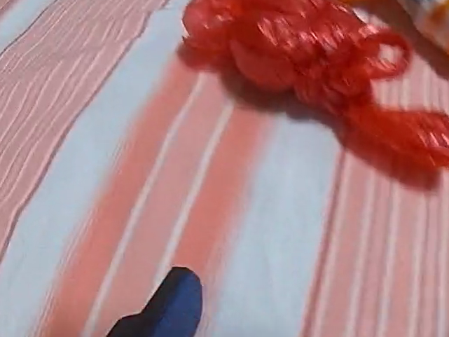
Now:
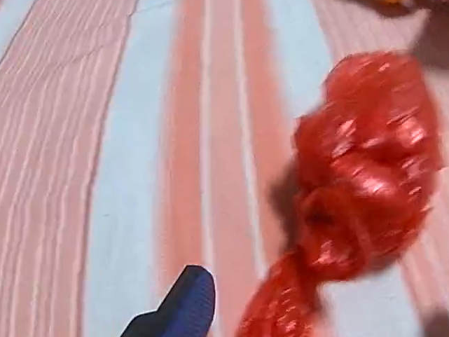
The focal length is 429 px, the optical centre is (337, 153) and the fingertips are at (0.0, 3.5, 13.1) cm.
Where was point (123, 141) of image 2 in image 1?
[71, 163]
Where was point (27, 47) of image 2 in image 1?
[48, 26]
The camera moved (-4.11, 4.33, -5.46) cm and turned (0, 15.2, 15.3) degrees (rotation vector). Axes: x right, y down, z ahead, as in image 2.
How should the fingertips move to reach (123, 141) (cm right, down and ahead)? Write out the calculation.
Same point in image 1: (71, 163)
Lens distortion: too large to triangulate
Estimated depth ≈ 16.4 cm
Right of the camera ≈ -9.0 cm
Down from the camera ≈ -0.5 cm
From the fingertips = (right, down, depth) − fingertips = (-9.0, -0.5, 16.4) − (0.0, 3.5, 13.1) = (-9.0, -4.0, 3.3) cm
Between the fingers? no
